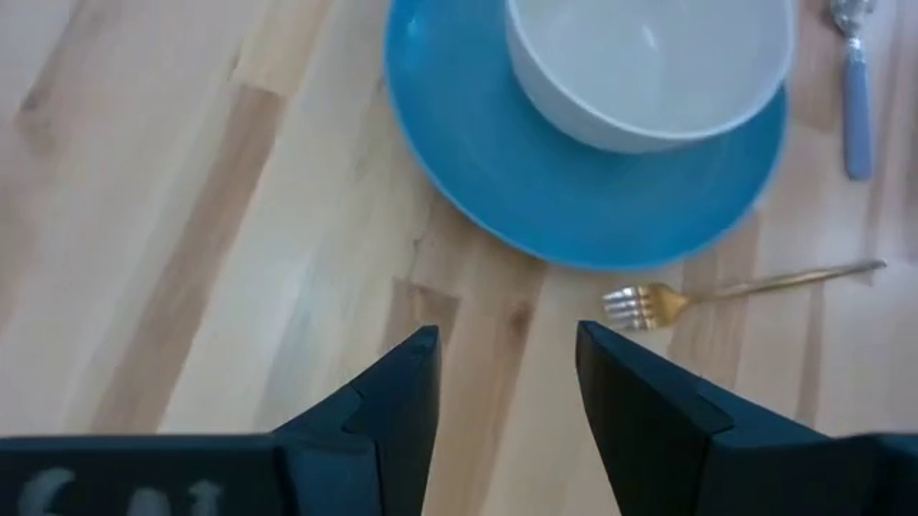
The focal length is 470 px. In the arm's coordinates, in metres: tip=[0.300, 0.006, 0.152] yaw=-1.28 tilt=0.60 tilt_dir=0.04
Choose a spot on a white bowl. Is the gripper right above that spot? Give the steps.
White bowl: at (649, 73)
Where the gripper would land: (437, 360)
Error right in the picture ~ 0.120 m
Error up in the picture ~ 0.164 m
Picture right, in the arm's axes = (cos(yaw), sin(yaw)) = (cos(-1.28), sin(-1.28)) = (0.287, -0.958)
Picture up, in the arm's axes = (-sin(yaw), cos(yaw)) = (0.958, 0.287)
Move = error right * picture right + error up * picture up = 0.120 * (0.287, -0.958) + 0.164 * (0.958, 0.287) = (0.192, -0.068) m
New position = tip + move = (0.300, 0.006) + (0.192, -0.068) = (0.492, -0.062) m
Distance to move = sqrt(0.192**2 + (-0.068)**2) = 0.204 m
Lined up (within 0.02 m)? 0.204 >= 0.02, so no
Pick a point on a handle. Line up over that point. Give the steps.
Handle: at (858, 142)
Where the gripper would land: (437, 360)
Error right in the picture ~ 0.295 m
Error up in the picture ~ 0.150 m
Picture right, in the arm's axes = (cos(yaw), sin(yaw)) = (cos(-1.28), sin(-1.28)) = (0.287, -0.958)
Picture up, in the arm's axes = (-sin(yaw), cos(yaw)) = (0.958, 0.287)
Move = error right * picture right + error up * picture up = 0.295 * (0.287, -0.958) + 0.150 * (0.958, 0.287) = (0.228, -0.240) m
New position = tip + move = (0.300, 0.006) + (0.228, -0.240) = (0.528, -0.234) m
Distance to move = sqrt(0.228**2 + (-0.240)**2) = 0.331 m
Already lined up (within 0.02 m)? 0.331 >= 0.02, so no
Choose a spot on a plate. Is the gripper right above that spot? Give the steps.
Plate: at (600, 209)
Where the gripper would land: (437, 360)
Error right in the picture ~ 0.098 m
Error up in the picture ~ 0.090 m
Picture right, in the arm's axes = (cos(yaw), sin(yaw)) = (cos(-1.28), sin(-1.28)) = (0.287, -0.958)
Picture up, in the arm's axes = (-sin(yaw), cos(yaw)) = (0.958, 0.287)
Move = error right * picture right + error up * picture up = 0.098 * (0.287, -0.958) + 0.090 * (0.958, 0.287) = (0.114, -0.068) m
New position = tip + move = (0.300, 0.006) + (0.114, -0.068) = (0.414, -0.062) m
Distance to move = sqrt(0.114**2 + (-0.068)**2) = 0.133 m
Lined up (within 0.02 m)? 0.133 >= 0.02, so no
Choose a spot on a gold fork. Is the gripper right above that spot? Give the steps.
Gold fork: at (646, 307)
Where the gripper would land: (437, 360)
Error right in the picture ~ 0.127 m
Error up in the picture ~ 0.032 m
Picture right, in the arm's axes = (cos(yaw), sin(yaw)) = (cos(-1.28), sin(-1.28)) = (0.287, -0.958)
Picture up, in the arm's axes = (-sin(yaw), cos(yaw)) = (0.958, 0.287)
Move = error right * picture right + error up * picture up = 0.127 * (0.287, -0.958) + 0.032 * (0.958, 0.287) = (0.067, -0.112) m
New position = tip + move = (0.300, 0.006) + (0.067, -0.112) = (0.367, -0.106) m
Distance to move = sqrt(0.067**2 + (-0.112)**2) = 0.131 m
Lined up (within 0.02 m)? 0.131 >= 0.02, so no
